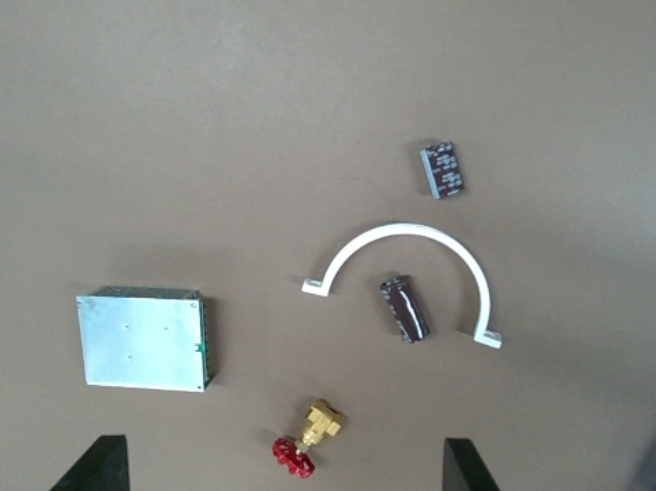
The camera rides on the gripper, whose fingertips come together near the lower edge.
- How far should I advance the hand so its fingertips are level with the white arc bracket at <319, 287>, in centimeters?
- 36.1 centimeters
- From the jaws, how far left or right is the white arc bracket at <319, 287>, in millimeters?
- right: 10 millimeters
